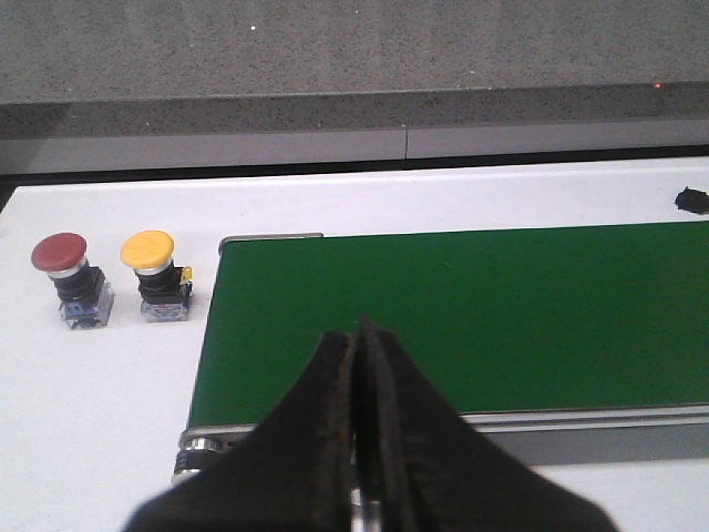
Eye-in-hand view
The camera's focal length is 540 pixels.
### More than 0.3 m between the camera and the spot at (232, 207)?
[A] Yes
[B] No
[A] Yes

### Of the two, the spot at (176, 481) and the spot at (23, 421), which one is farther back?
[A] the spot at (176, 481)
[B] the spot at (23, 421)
[B] the spot at (23, 421)

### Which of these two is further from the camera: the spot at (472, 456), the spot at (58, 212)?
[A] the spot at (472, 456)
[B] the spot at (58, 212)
[B] the spot at (58, 212)

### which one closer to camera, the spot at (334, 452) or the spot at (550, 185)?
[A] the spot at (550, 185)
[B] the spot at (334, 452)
[B] the spot at (334, 452)

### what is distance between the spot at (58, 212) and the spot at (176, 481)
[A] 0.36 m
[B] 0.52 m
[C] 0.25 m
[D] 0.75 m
[A] 0.36 m

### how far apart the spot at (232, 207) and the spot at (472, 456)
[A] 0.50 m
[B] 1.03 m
[A] 0.50 m

